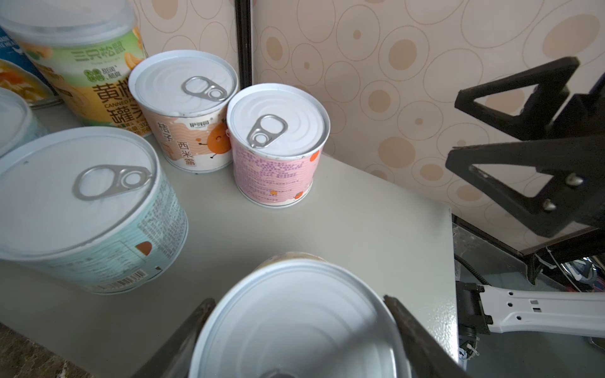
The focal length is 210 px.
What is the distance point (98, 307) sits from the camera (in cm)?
12.8

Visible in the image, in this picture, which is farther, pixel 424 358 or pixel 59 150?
pixel 59 150

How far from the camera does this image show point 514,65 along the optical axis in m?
0.39

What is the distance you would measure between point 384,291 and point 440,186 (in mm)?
595

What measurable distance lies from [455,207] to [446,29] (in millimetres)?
459

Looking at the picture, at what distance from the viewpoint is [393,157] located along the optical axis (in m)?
0.65

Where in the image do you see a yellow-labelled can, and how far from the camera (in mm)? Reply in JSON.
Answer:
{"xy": [295, 327], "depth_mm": 77}

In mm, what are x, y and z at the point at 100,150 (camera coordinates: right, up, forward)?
(-111, 20, 118)

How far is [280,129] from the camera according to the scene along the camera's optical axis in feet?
0.49

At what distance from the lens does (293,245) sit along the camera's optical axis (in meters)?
0.17

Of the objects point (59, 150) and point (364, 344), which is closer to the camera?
point (364, 344)

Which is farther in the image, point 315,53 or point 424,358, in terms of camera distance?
point 315,53

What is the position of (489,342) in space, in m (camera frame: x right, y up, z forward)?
(0.435, -0.329, 0.483)

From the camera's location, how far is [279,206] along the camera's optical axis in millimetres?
184

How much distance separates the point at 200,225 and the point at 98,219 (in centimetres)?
7.0

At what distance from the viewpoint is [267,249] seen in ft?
0.54

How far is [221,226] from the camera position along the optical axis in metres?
0.17

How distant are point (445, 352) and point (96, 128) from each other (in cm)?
19.1
